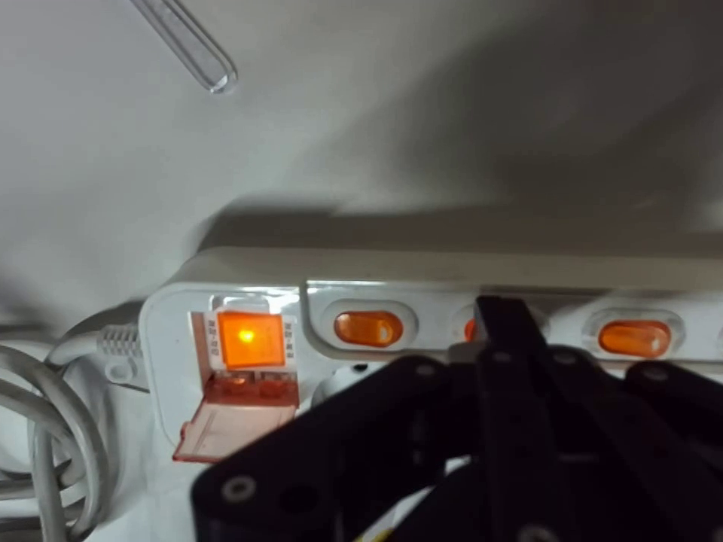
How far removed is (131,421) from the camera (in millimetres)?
246

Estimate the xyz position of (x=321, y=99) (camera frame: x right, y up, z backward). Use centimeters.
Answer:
(-1.3, 5.8, -19.0)

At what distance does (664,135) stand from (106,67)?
19.0 centimetres

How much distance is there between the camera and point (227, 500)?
84mm

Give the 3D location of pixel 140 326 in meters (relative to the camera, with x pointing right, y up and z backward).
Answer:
(-0.071, -0.018, -0.184)

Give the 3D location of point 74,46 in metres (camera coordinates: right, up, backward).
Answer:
(-0.095, 0.075, -0.194)

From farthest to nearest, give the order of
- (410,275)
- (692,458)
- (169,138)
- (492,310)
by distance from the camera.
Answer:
(169,138) → (410,275) → (492,310) → (692,458)

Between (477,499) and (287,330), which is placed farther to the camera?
(287,330)

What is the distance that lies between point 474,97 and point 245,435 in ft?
0.438

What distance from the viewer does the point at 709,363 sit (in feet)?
0.555

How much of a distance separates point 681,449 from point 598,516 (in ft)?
0.061

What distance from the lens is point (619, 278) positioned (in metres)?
0.171

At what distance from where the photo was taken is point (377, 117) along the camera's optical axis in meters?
0.189

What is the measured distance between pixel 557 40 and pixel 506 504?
0.499ft

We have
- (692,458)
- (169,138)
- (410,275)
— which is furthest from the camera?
(169,138)

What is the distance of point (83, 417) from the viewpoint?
230mm

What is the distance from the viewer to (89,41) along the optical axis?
192mm

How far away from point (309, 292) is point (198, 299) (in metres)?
0.035

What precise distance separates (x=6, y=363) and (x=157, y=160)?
0.103m

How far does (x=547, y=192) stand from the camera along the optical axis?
0.192 m

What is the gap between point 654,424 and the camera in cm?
9.3

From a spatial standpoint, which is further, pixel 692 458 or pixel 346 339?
pixel 346 339

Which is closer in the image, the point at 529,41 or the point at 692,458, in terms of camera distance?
the point at 692,458
